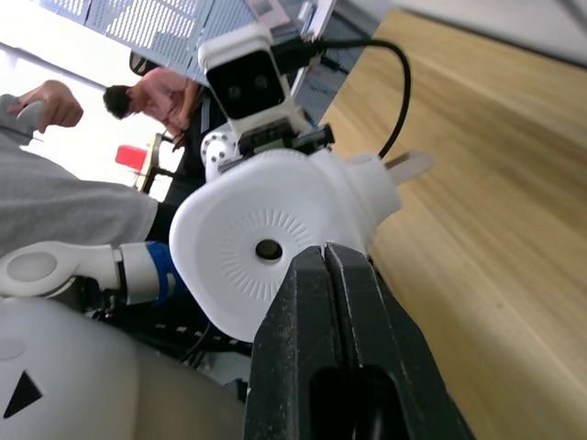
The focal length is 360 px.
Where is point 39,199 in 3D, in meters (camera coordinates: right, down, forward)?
(-0.523, -0.046, 0.726)

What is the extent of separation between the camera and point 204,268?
0.13 meters

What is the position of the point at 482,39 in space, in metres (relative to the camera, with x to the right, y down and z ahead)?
(0.233, -0.225, 0.436)

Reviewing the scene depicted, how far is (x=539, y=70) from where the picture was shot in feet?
1.19

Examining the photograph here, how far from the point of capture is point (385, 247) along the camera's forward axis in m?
0.48

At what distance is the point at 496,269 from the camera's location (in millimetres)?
344

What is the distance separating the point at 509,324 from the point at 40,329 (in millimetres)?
393

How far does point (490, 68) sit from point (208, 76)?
1.196ft

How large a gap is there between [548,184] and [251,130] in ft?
0.91

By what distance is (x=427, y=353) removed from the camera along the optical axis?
61mm

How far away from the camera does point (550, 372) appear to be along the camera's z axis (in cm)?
28.6

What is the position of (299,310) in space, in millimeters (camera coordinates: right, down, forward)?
(1, 16, 65)

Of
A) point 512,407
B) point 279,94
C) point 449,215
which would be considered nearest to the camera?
point 279,94

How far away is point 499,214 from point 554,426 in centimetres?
18.4

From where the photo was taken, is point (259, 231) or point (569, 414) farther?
point (569, 414)

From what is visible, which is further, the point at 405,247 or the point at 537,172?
the point at 405,247

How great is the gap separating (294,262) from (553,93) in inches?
15.29

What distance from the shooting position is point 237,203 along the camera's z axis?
0.390 ft

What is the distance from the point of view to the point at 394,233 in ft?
1.55

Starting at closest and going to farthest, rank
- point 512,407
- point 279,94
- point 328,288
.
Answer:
point 328,288 < point 279,94 < point 512,407

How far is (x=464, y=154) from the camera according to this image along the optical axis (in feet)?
1.35

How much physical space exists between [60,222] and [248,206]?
784 millimetres

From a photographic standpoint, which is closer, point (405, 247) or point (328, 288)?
point (328, 288)
